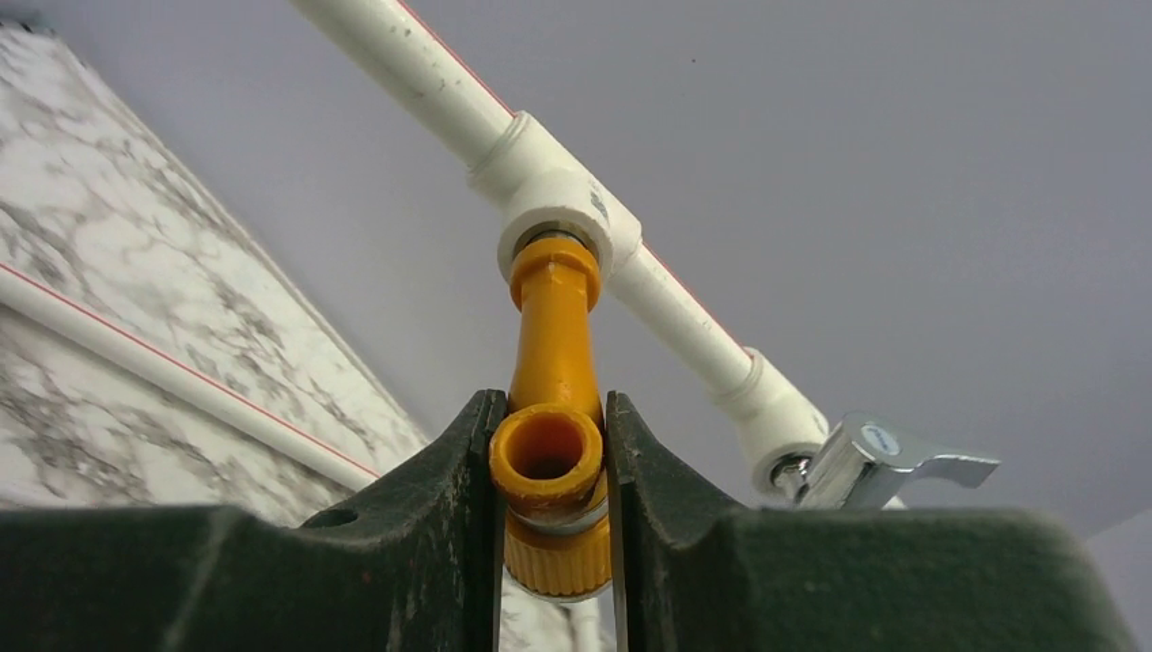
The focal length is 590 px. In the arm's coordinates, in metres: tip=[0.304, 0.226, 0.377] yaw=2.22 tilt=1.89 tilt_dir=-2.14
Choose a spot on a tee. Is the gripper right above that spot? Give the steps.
Tee: pixel (564, 218)
Going straight down, the gripper lands at: (558, 404)
Offset right in the image ≈ -0.026 m
Offset up in the image ≈ 0.049 m
Image right, in the arm's axes = (cos(yaw), sin(yaw)) = (cos(2.22), sin(2.22)) = (-0.605, 0.797)
Image up, in the arm's axes = (-sin(yaw), cos(yaw)) = (-0.797, -0.605)
Move = offset right × image right + offset up × image up = -0.026 × (-0.605, 0.797) + 0.049 × (-0.797, -0.605) = (-0.023, -0.050) m
New position = tip + move = (0.304, 0.226) + (-0.023, -0.050) = (0.281, 0.176) m
Length of the move = √((-0.023)² + (-0.050)²) = 0.055 m
Lined up (within 0.02 m)? 0.055 ≥ 0.02, so no
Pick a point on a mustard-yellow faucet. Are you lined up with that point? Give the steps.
Mustard-yellow faucet: pixel (553, 326)
Going straight down, the gripper lands at: (558, 404)
Offset right in the image ≈ -0.015 m
Offset up in the image ≈ 0.005 m
Image right, in the arm's axes = (cos(yaw), sin(yaw)) = (cos(2.22), sin(2.22)) = (-0.605, 0.797)
Image up, in the arm's axes = (-sin(yaw), cos(yaw)) = (-0.797, -0.605)
Move = offset right × image right + offset up × image up = -0.015 × (-0.605, 0.797) + 0.005 × (-0.797, -0.605) = (0.005, -0.015) m
New position = tip + move = (0.304, 0.226) + (0.005, -0.015) = (0.309, 0.211) m
Length of the move = √(0.005² + (-0.015)²) = 0.016 m
Lined up (within 0.02 m)? 0.016 < 0.02, so yes
